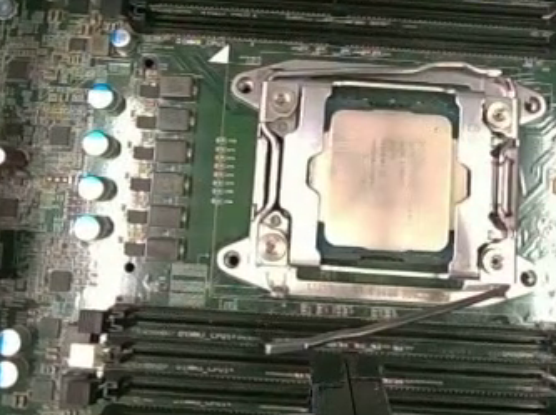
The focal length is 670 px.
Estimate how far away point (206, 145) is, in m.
0.21
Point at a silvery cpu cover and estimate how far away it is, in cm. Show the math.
Position in the image: (294, 160)
Edges: (256, 176), (516, 186)
Span in the image = sqrt((516 - 256)^2 + (186 - 176)^2) = 260 px
Actual span ≈ 8.2 cm
Distance from the camera = focal length * actual span / span in the image = 670 * 8.2 / 260 = 21.1 cm
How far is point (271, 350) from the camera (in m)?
0.20
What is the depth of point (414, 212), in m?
0.20
